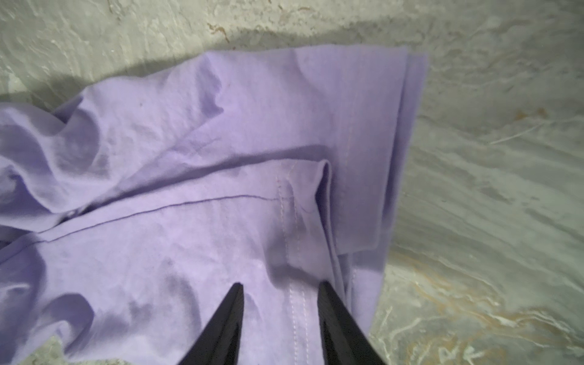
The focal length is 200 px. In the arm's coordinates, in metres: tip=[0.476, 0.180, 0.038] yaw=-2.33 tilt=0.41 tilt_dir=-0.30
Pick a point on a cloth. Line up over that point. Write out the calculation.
Cloth: at (213, 172)
Going straight down, the gripper lands at: (288, 278)
Offset right in the image ≈ -0.043 m
Offset up in the image ≈ 0.051 m
Image right, in the arm's axes = (cos(yaw), sin(yaw)) = (cos(-2.33), sin(-2.33)) = (-0.688, -0.725)
Image up, in the arm's axes = (-sin(yaw), cos(yaw)) = (0.725, -0.688)
Move = offset right × image right + offset up × image up = -0.043 × (-0.688, -0.725) + 0.051 × (0.725, -0.688) = (0.067, -0.004) m
Goal = tip + move = (0.476, 0.180) + (0.067, -0.004) = (0.543, 0.176) m
Distance to move = √(0.067² + (-0.004)²) = 0.067 m
Lined up already (within 0.02 m)? 0.067 ≥ 0.02, so no
